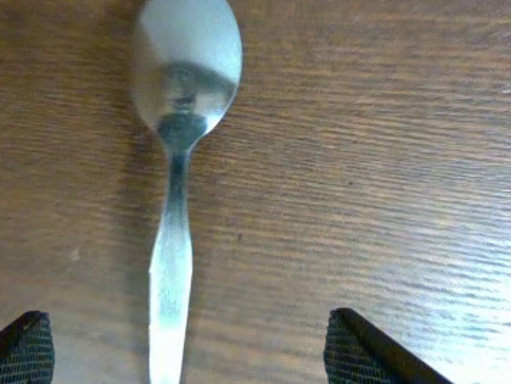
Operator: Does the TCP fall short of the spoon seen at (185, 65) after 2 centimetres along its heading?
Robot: Yes.
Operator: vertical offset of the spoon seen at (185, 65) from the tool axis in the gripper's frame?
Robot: 4.4 centimetres up.
